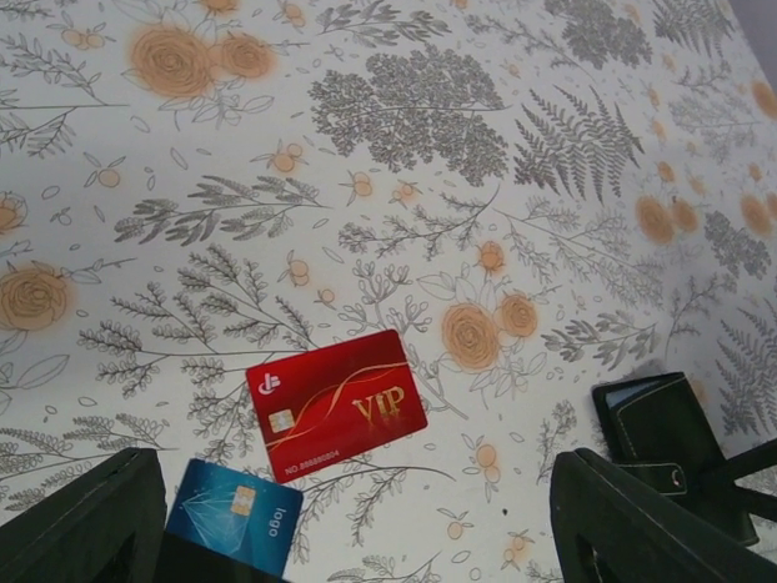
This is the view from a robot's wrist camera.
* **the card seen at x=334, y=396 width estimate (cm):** 5.4
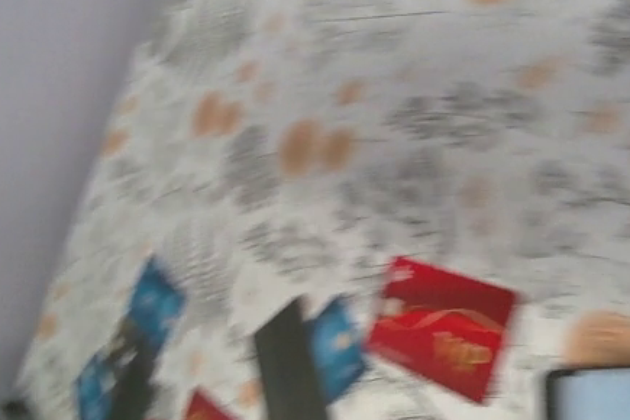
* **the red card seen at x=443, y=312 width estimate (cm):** 5.2
